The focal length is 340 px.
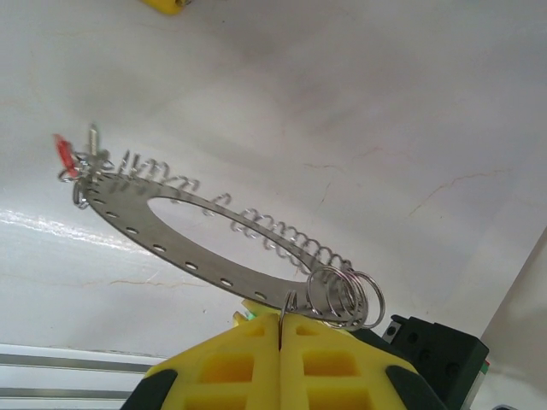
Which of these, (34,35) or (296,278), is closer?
(34,35)

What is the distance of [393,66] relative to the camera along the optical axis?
31.8 cm

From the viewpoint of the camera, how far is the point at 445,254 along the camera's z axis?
1.488 ft

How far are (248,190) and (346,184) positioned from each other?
0.107 meters

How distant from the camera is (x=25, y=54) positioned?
19.9 centimetres

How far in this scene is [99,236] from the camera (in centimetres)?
25.1

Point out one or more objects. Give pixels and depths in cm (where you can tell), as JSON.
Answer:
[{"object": "red key", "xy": [64, 149], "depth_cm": 22.2}, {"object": "keyring", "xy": [188, 243]}]

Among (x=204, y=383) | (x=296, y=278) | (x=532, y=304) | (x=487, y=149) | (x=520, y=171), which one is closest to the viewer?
(x=204, y=383)

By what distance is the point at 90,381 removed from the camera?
0.286 m

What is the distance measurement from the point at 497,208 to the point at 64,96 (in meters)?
0.530

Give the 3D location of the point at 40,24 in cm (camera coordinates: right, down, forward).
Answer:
(-13.9, -10.7, 19.8)

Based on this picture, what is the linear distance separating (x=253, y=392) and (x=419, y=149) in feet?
1.193

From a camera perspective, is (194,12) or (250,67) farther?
(250,67)

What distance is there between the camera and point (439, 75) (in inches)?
13.69

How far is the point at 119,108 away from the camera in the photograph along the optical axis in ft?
0.754

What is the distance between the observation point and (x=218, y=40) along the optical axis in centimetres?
24.4

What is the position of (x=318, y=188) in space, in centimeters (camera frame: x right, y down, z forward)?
(4.3, -1.6, 32.5)

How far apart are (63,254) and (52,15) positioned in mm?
157
